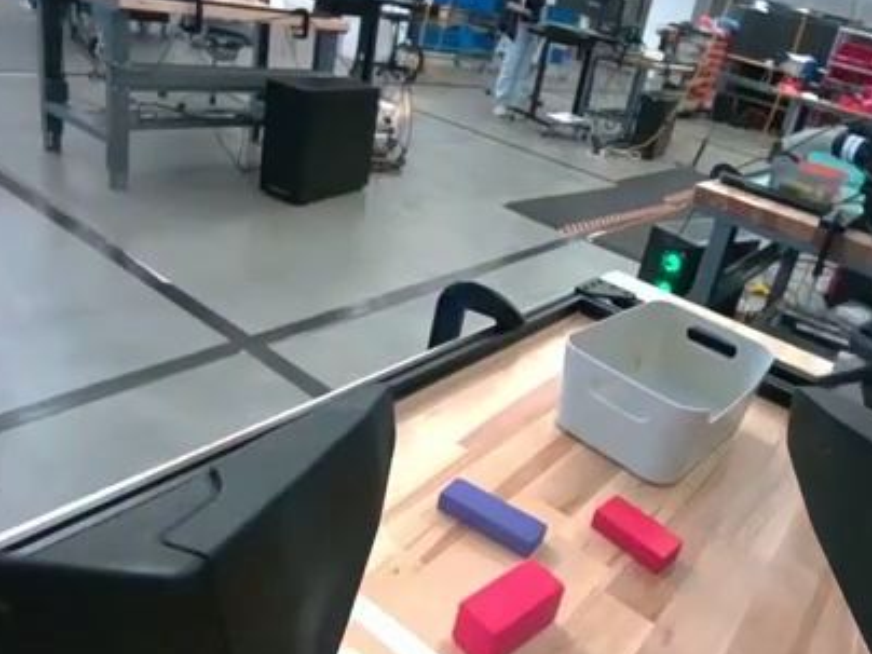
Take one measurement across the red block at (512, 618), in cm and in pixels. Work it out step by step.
Actual span ≈ 3.9 cm
Opposite edges: (487, 585), (528, 638)
Apparent span = √((528 - 487)² + (638 - 585)²) = 67 px
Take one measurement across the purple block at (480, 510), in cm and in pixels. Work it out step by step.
Actual span ≈ 7.7 cm
Opposite edges: (442, 490), (539, 543)
Apparent span = √((539 - 442)² + (543 - 490)²) = 111 px
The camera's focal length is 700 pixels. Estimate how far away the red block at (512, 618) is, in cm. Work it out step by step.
Depth = focal length × actual span / apparent span = 700 × 3.9 / 67 = 40.7 cm
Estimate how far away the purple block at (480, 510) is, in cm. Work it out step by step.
Depth = focal length × actual span / apparent span = 700 × 7.7 / 111 = 48.6 cm
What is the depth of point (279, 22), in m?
3.403
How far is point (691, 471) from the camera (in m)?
0.608
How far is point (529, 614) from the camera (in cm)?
40.0
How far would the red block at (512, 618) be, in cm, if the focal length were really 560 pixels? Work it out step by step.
Depth = focal length × actual span / apparent span = 560 × 3.9 / 67 = 32.6 cm
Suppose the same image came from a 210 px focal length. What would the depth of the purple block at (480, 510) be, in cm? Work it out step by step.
Depth = focal length × actual span / apparent span = 210 × 7.7 / 111 = 14.6 cm
